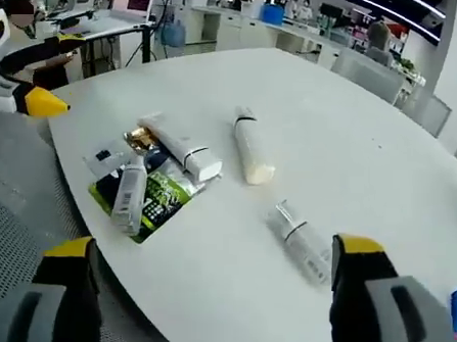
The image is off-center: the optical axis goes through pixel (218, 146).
Express the location of the white bottle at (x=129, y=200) relative to the camera as a 3D vector in metres, with the axes being x right, y forward, z up.
=> (-0.093, 0.215, -0.062)
Provide the 3D position vector of the white tube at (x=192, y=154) in the camera's frame, axes x right, y forward, z up, in metres.
=> (-0.031, 0.297, -0.016)
